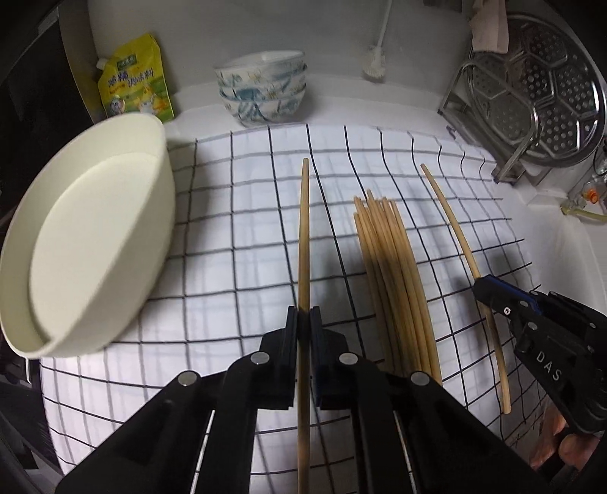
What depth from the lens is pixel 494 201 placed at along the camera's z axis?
0.880ft

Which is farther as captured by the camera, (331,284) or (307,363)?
(331,284)

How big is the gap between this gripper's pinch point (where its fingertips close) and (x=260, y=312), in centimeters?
6.2

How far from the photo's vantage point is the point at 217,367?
158mm

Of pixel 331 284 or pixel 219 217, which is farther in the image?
pixel 219 217

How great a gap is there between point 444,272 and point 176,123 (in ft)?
1.436

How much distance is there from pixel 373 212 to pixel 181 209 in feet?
0.657

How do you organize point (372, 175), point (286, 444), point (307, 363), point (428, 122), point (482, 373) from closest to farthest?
point (307, 363) → point (286, 444) → point (482, 373) → point (372, 175) → point (428, 122)

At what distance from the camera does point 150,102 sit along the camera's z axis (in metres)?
0.256

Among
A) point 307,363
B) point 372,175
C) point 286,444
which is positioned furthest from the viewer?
point 372,175

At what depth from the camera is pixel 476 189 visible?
273 millimetres

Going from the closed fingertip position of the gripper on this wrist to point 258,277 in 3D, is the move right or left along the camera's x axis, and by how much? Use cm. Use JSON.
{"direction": "left", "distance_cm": 3.7}

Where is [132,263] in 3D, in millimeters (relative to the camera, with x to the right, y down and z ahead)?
(-115, 6, 127)

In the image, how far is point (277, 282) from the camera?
193 mm

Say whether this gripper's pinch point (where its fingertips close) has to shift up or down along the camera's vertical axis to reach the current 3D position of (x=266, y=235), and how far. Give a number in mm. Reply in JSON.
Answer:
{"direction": "up", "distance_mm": 53}

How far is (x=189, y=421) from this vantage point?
1.91 inches

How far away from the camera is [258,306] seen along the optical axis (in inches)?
7.20

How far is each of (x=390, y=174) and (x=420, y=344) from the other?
19.9cm

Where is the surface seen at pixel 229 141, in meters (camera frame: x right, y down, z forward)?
(-0.090, -0.138, 0.250)

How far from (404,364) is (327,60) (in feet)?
1.456

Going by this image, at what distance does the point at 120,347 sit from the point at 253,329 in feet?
0.434

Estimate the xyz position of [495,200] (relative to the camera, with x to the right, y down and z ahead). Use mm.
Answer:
(307, -87, 269)

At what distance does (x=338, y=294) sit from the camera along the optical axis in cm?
19.3

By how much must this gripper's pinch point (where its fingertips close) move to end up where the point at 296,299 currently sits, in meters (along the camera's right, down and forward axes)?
(-0.005, 0.001, 0.058)

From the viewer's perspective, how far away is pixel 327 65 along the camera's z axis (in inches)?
11.87

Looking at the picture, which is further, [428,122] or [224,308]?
[428,122]

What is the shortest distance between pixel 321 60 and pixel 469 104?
30.0 cm
